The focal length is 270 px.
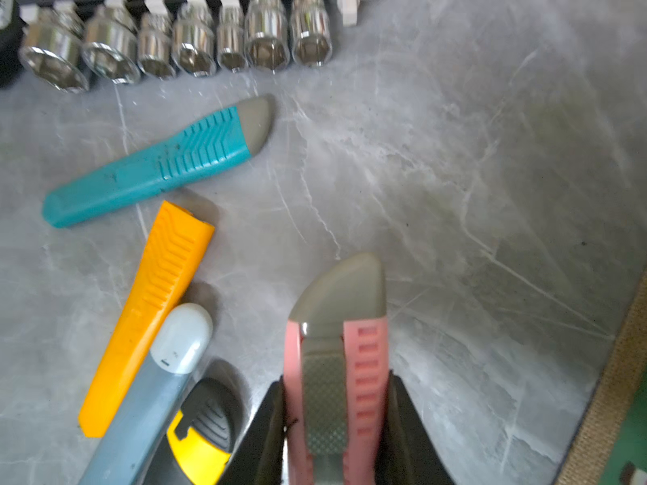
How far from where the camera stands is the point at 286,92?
18.0 centimetres

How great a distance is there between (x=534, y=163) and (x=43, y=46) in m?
0.303

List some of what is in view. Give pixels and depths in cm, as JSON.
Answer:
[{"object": "art knife", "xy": [364, 357], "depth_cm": 8.5}]

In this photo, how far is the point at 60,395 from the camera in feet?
0.557

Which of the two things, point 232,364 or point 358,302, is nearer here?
point 358,302

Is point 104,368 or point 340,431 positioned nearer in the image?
point 340,431

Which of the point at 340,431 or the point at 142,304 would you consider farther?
the point at 142,304

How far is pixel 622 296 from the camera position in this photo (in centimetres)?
16.1

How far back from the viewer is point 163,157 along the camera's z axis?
0.165 meters

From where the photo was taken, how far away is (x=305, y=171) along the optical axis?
175 millimetres

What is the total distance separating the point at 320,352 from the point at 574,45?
23.9cm

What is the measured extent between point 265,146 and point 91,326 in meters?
0.155

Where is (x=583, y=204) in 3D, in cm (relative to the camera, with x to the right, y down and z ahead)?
(15.9, -2.2, 16.7)

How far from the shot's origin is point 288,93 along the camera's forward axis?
0.180 m

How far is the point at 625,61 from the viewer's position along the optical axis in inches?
6.83

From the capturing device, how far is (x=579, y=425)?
0.155m

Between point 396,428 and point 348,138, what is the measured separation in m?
0.151

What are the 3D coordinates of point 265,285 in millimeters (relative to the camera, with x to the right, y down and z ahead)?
(-36, 25, 170)
